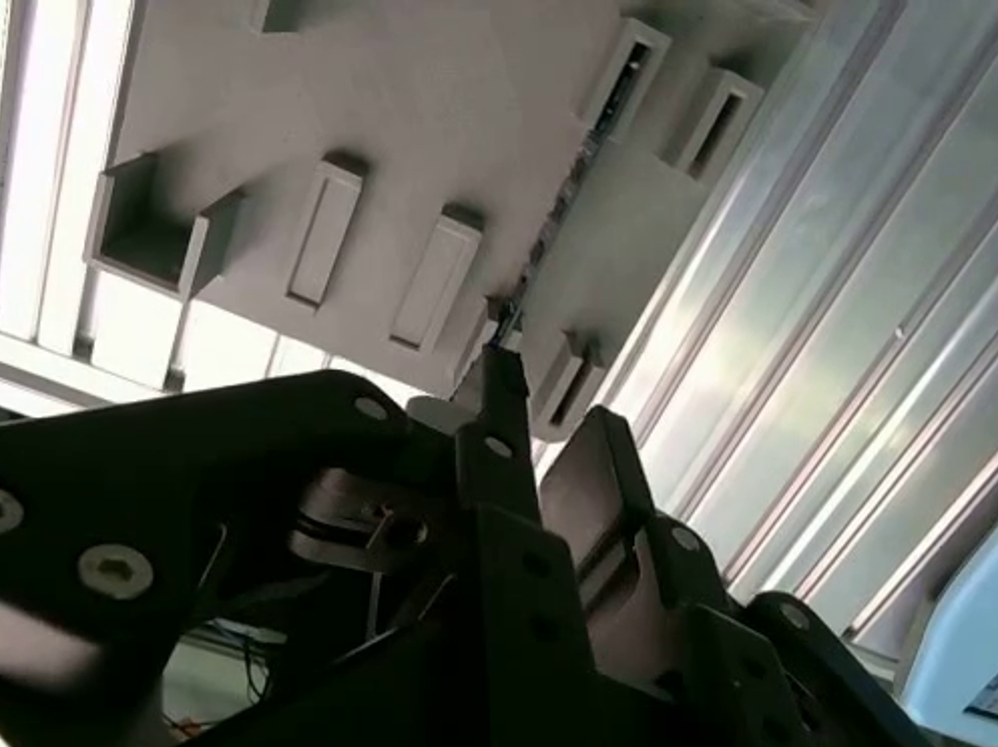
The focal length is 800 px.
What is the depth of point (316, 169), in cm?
28.5
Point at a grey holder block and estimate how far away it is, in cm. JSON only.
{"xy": [171, 256], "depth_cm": 29.6}
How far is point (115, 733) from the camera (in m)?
0.07
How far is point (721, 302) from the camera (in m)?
0.33
